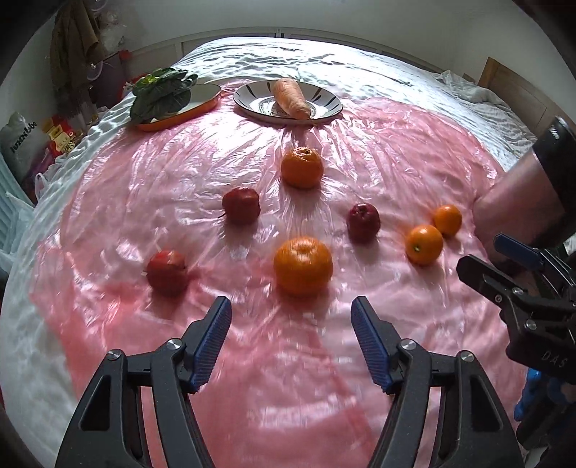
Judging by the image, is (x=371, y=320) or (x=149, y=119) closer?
(x=371, y=320)

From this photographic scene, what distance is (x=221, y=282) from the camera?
16.1 centimetres

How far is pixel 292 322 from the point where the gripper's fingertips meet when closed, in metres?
0.026

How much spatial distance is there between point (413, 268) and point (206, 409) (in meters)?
0.199

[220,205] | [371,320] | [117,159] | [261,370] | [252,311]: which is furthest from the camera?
[117,159]

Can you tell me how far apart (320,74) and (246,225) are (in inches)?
19.86

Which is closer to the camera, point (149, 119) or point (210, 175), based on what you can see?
point (210, 175)

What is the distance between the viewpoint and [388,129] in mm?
306

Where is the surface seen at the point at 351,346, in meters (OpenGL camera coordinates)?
(0.044, -0.072, -0.138)

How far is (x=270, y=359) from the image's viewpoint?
130 mm

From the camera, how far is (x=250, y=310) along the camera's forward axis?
14.9 cm

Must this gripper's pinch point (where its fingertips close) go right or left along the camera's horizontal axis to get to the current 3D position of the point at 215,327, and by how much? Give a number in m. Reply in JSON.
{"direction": "left", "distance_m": 0.033}

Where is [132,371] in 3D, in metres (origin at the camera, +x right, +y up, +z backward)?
(-0.059, -0.049, -0.057)

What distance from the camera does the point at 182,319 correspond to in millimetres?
139

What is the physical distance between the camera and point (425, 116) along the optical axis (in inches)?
14.77

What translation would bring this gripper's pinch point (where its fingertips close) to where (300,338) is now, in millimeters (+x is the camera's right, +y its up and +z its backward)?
(8, -30, -9)

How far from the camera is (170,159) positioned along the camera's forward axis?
0.704 ft

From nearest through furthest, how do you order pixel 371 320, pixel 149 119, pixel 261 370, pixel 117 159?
pixel 371 320 < pixel 261 370 < pixel 117 159 < pixel 149 119

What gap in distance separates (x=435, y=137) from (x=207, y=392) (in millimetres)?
489

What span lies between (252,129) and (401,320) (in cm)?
27.8

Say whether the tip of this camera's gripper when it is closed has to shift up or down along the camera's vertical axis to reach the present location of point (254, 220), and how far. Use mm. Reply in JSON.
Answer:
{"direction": "up", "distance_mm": 55}

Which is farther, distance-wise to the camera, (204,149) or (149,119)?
(149,119)

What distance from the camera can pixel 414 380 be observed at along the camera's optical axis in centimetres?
5.3

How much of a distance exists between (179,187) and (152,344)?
0.148 meters

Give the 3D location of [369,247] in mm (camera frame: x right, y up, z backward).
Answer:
(72, -4, -189)

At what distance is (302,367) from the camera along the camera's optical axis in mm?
128

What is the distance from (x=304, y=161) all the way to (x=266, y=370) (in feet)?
0.599
